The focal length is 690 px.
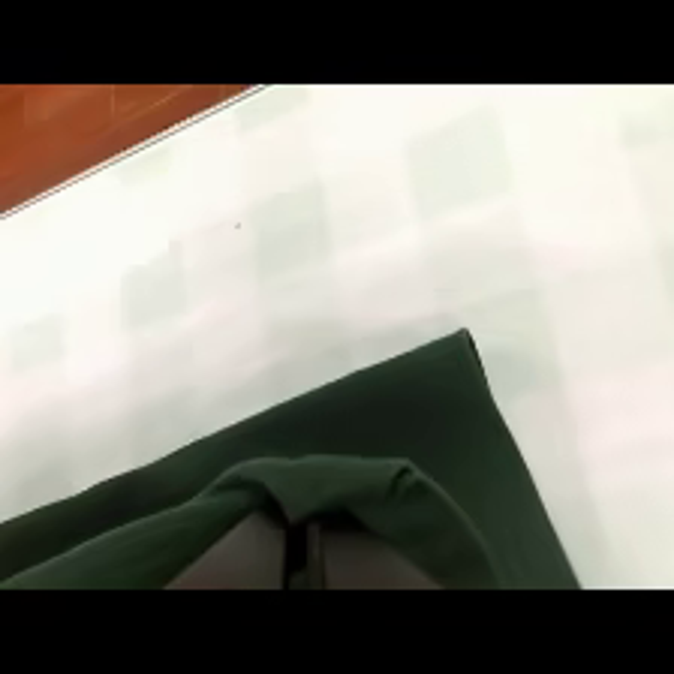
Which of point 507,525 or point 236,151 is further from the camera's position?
point 236,151

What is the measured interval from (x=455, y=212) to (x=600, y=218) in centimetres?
5.3

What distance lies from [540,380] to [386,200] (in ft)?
0.33

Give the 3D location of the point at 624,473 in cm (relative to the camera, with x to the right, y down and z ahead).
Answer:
(10.7, 3.2, 22.3)

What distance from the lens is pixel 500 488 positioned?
0.24m

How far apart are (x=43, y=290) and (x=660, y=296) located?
29.9 cm

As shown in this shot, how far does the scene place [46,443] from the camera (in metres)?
0.35

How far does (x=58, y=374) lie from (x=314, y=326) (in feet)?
0.49

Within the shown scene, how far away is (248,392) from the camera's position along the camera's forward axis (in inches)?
11.75

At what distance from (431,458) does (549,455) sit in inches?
1.59

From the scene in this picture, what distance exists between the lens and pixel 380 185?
0.960 feet

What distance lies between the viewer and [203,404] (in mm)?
309

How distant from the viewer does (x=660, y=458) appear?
219 mm

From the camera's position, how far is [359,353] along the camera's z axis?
0.28 meters

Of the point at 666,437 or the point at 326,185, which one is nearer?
the point at 666,437

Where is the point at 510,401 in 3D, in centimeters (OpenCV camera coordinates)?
(7.7, 0.9, 24.5)

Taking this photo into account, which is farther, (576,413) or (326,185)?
(326,185)

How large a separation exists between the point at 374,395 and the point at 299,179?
4.39 inches

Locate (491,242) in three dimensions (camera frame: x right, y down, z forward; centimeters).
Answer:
(7.7, -5.1, 26.5)

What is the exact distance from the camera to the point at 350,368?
0.914 ft

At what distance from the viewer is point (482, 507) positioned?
0.791 feet
